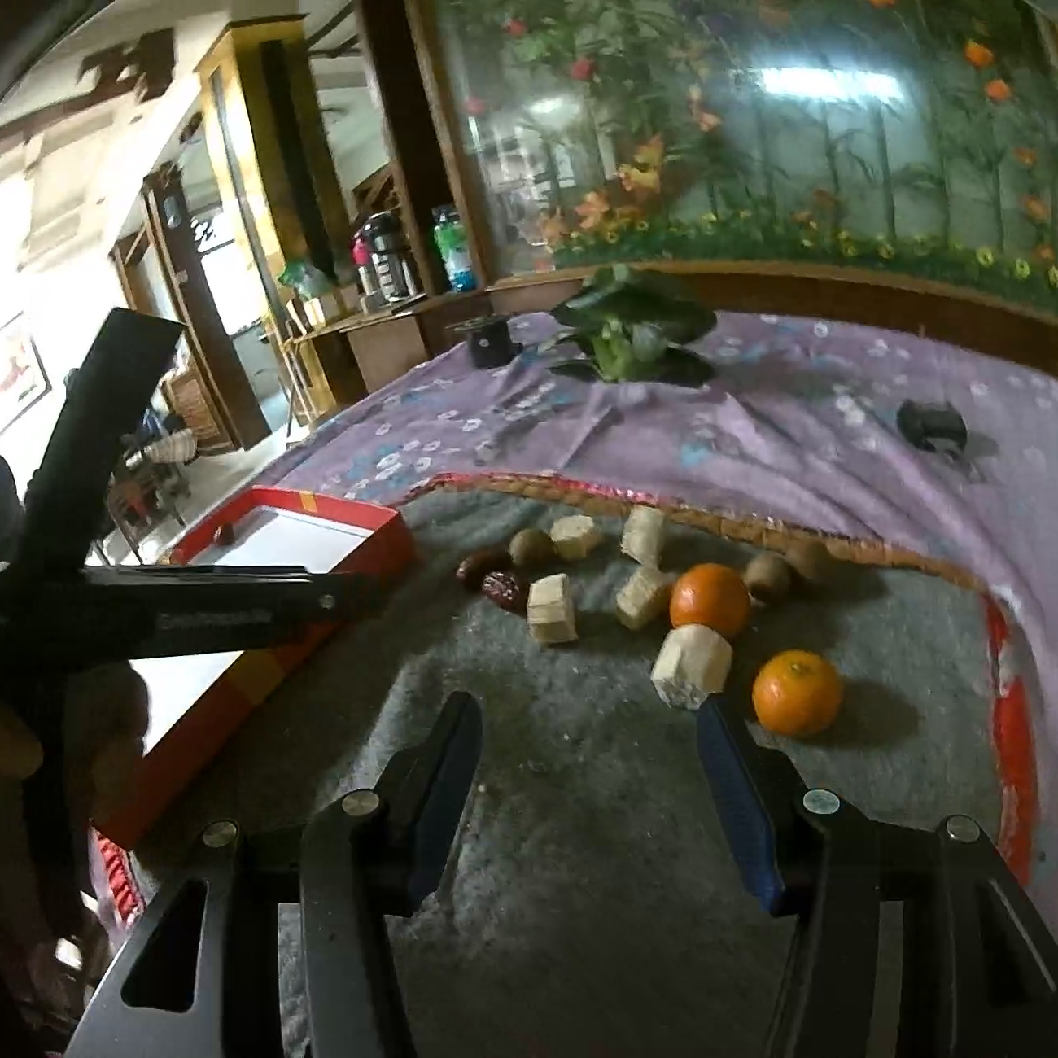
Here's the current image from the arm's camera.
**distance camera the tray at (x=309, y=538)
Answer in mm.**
The tray at (x=309, y=538) sits about 348 millimetres away.

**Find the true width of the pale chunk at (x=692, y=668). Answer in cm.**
Just about 2.8 centimetres.

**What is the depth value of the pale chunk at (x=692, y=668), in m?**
About 0.179 metres.

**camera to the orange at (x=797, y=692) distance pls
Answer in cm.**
16.1 centimetres.

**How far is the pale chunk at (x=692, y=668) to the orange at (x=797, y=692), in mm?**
My estimate is 40 millimetres.

